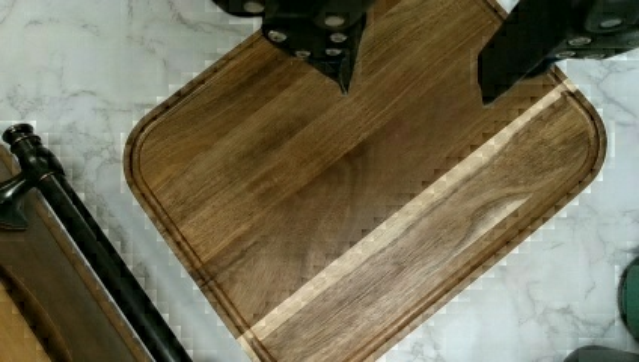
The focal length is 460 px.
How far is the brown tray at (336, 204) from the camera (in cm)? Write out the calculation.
Real size ≈ 27.8 cm
Edges: (284, 56), (463, 286)
Size in the image = sqrt((463 - 284)^2 + (286 - 56)^2) = 291 px
Distance = focal length * real size / size in the image = 460 * 27.8 / 291 = 43.9 cm
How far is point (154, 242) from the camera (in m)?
0.441
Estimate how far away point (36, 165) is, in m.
0.379
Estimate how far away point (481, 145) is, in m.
0.445
